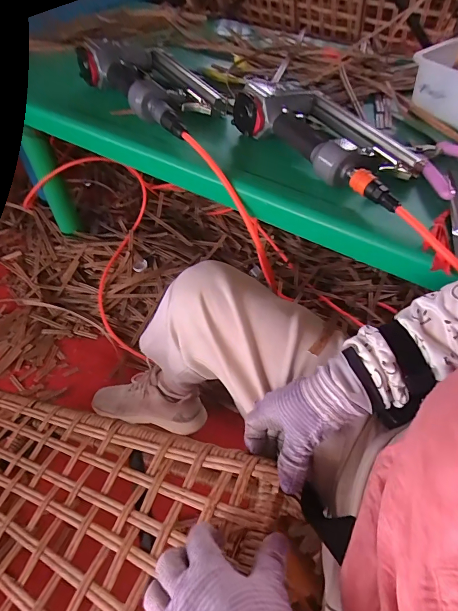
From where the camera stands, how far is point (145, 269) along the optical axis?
0.966m

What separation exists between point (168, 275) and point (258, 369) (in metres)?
0.619

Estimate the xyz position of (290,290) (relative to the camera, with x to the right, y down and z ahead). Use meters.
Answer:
(0.166, -0.039, 0.961)

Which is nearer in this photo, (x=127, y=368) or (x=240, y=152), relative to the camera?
(x=240, y=152)

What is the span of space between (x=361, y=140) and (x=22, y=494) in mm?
636

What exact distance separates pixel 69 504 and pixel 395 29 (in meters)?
1.012

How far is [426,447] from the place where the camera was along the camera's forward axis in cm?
19.1

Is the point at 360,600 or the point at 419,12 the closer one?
the point at 360,600

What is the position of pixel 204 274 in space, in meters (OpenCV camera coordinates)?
(-0.030, -0.037, 0.430)

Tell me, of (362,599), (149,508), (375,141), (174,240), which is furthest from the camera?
(174,240)

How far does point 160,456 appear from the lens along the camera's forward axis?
0.388m

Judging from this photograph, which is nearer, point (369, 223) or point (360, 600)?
point (360, 600)

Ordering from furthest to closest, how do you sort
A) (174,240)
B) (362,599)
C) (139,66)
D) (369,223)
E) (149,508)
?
(174,240) → (139,66) → (369,223) → (149,508) → (362,599)

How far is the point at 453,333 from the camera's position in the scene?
283 mm

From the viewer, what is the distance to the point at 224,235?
1.053 m

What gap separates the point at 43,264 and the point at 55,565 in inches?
31.44

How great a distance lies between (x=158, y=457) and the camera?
1.273 feet

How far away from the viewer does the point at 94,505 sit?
0.380 metres

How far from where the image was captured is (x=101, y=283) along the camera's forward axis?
966mm

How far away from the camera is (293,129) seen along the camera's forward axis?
49.3 cm

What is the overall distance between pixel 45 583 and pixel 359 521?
0.304 metres

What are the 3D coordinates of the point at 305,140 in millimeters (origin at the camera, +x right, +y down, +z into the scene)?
(103, -222, 479)

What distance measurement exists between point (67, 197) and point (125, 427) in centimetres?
74.1
